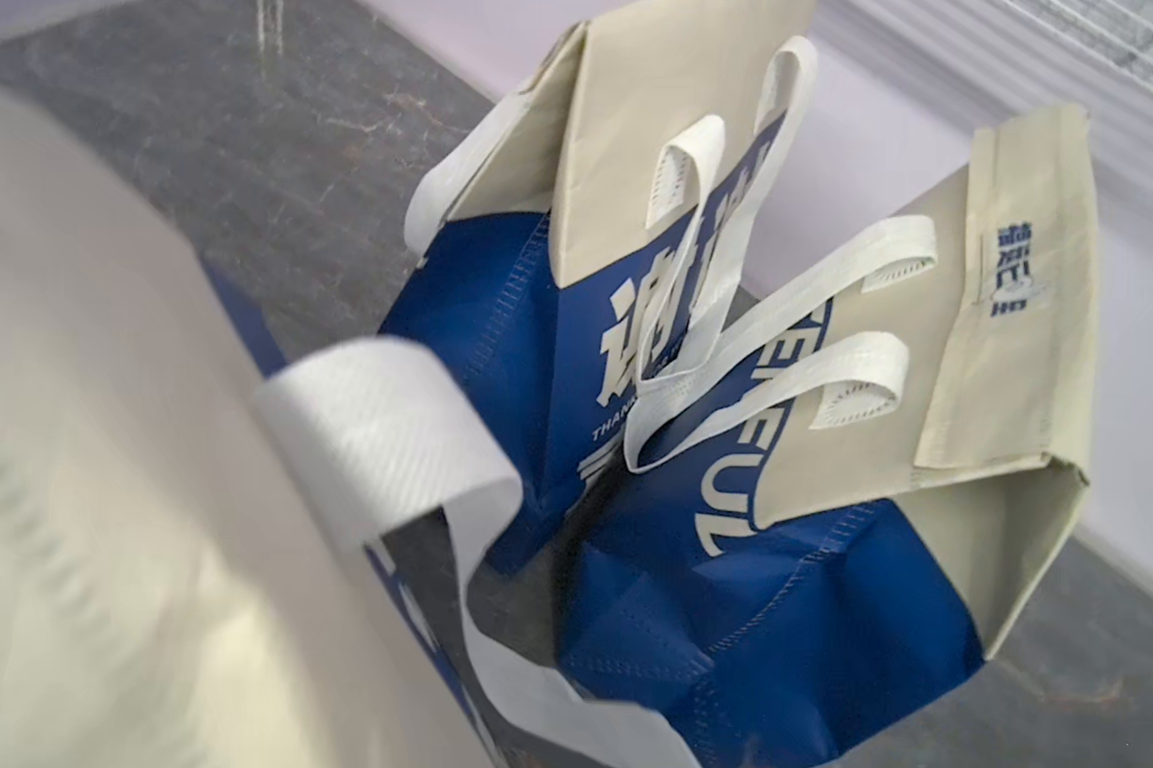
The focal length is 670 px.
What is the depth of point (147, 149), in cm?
47.5
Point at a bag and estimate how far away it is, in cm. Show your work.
Pixel: (823, 547)
Edge pixels: (756, 305), (1008, 629)
Apparent span = sqrt((1008 - 756)**2 + (629 - 305)**2) = 410 px
Real span ~ 16.1 cm
Distance = focal length * real span / apparent span = 670 * 16.1 / 410 = 26.3 cm
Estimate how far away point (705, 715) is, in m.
0.329
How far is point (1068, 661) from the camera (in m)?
0.460
